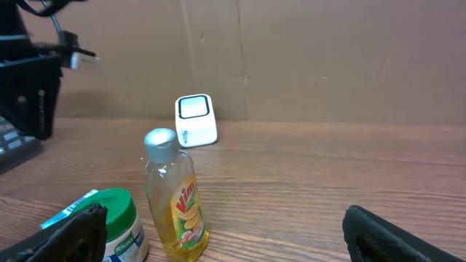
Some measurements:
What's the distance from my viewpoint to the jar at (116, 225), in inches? 9.8 in
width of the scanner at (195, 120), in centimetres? 9.0 cm
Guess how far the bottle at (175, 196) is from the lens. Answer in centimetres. 24.1 cm
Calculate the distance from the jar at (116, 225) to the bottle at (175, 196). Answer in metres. 0.072 m
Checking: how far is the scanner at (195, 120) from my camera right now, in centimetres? 53.5 cm
